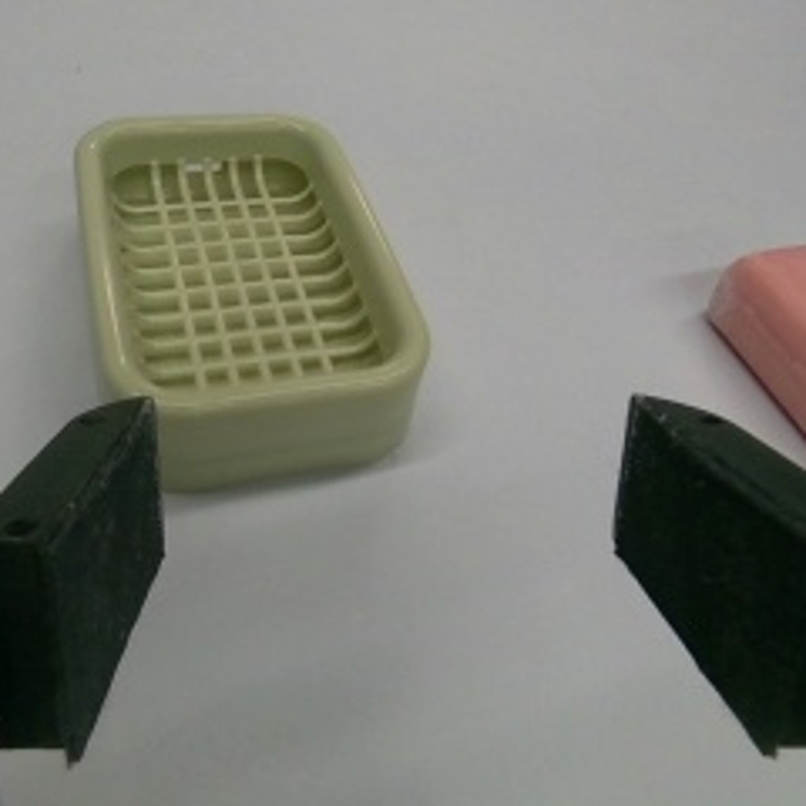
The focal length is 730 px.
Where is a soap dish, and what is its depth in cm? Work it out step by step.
Location: (253, 287)
Endpoints: (96, 315), (402, 271)
Apparent size = sqrt((402 - 96)**2 + (315 - 271)**2) = 309 px
Physical size ~ 8.4 cm
Distance = focal length * physical size / apparent size = 730 * 8.4 / 309 = 19.8 cm
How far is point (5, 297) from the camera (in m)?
0.224
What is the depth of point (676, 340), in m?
0.252
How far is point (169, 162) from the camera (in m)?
0.242
